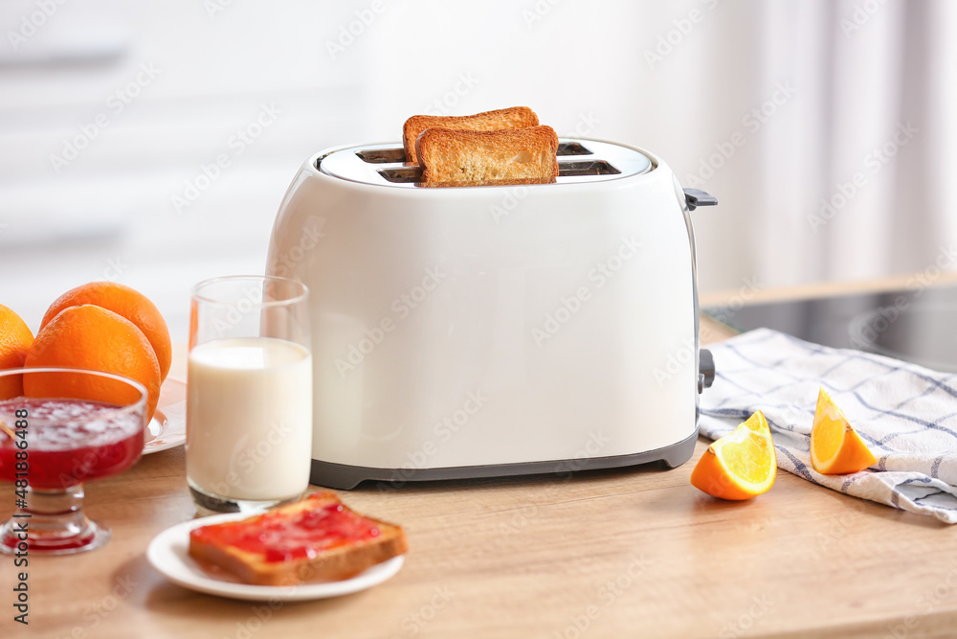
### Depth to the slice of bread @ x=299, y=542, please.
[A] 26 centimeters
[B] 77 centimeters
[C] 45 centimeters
[B]

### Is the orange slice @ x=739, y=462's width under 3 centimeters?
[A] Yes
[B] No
[B]

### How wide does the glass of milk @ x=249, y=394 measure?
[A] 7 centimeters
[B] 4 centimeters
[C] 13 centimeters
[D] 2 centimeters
[A]

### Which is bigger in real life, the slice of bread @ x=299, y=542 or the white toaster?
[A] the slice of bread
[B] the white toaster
[B]

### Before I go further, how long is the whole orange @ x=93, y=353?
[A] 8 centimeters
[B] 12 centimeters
[A]

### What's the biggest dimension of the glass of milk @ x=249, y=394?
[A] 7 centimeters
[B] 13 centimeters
[B]

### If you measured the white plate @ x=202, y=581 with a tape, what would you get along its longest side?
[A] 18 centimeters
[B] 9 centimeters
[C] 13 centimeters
[C]

